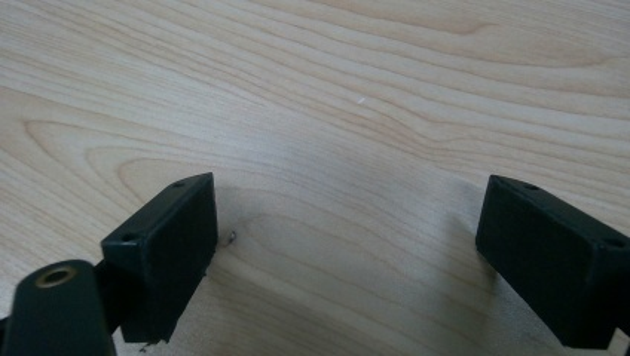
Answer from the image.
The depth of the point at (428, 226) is 10.6 cm.
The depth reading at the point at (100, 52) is 14.2 cm.
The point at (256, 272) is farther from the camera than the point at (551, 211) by 3.2 cm.
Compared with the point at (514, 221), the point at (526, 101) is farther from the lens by 5.2 cm.
